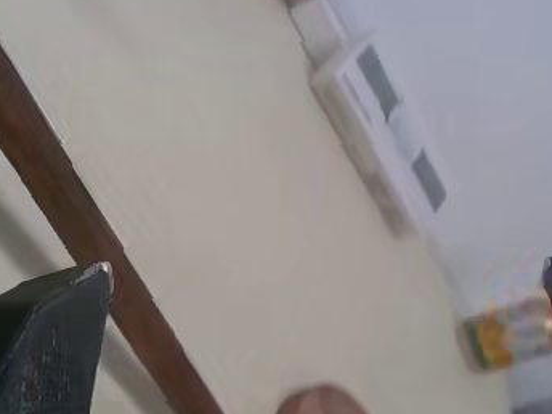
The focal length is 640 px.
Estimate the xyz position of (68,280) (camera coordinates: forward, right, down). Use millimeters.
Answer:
(88, -29, 10)

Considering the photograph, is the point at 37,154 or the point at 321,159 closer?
the point at 37,154

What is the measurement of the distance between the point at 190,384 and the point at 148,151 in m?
0.107

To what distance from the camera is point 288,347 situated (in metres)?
0.298

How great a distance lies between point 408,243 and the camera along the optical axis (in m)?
0.660

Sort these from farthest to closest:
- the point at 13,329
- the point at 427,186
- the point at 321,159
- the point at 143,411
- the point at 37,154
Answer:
the point at 427,186 → the point at 321,159 → the point at 143,411 → the point at 37,154 → the point at 13,329

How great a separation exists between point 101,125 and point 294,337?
14.2cm

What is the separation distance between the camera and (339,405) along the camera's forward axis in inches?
11.84

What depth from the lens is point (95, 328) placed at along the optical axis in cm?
9.6

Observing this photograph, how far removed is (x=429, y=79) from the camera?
2.062 ft

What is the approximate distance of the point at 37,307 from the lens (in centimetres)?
7.4

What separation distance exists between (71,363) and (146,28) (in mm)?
240

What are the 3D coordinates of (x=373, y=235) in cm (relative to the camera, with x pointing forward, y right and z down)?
(54.0, 8.2, 2.4)

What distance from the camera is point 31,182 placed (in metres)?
0.143

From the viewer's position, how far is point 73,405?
0.085 metres

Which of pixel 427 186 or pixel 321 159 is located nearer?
pixel 321 159

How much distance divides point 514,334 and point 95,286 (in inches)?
24.70

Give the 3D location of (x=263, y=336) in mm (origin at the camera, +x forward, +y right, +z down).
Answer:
(280, -5, 57)

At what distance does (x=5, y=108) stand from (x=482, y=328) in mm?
625

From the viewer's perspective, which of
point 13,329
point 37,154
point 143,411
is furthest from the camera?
point 143,411

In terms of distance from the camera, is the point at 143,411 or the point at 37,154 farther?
the point at 143,411

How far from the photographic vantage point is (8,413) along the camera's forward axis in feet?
0.214

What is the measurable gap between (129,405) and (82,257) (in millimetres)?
53
